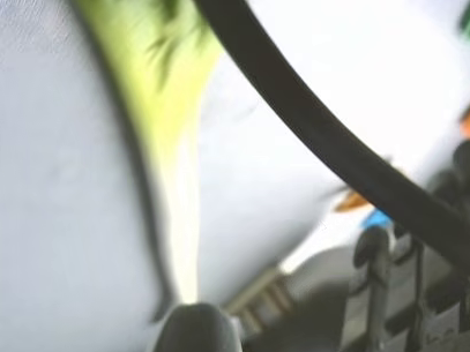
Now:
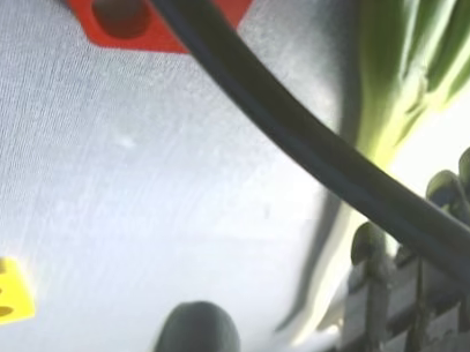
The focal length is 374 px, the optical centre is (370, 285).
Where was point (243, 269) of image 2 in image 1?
[59, 243]
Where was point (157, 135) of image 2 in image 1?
out of view
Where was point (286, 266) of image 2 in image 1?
[122, 241]
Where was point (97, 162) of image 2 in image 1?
out of view
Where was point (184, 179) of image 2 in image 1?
out of view
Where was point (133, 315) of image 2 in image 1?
out of view
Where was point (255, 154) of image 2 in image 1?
out of view
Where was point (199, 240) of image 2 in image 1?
out of view
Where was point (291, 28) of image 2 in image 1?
out of view
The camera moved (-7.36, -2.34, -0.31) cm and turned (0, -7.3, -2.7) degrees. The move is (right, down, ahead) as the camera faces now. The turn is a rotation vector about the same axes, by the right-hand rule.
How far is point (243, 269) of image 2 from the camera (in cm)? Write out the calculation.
Match in image 1: (59, 243)
Lens distortion: small
Corrected for the turn = (59, 243) rotated by (0, 7.3, 2.7) degrees = (134, 234)
Disparity in x = 134 - 243 = -109 px
Pixels from centre = 134 - 370 = -236 px
Depth = (focal length * move right - pixels from centre * move ahead) / disparity = (374 * (-7.36) - (-236) * (-0.31)) / (-109) = (-2752.64 - 73.16) / (-109) = -2825.8 / (-109) = 25.9 cm
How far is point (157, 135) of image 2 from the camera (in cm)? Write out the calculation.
Match in image 1: out of view, so can't triangulate
Depth ≈ 13.2 cm
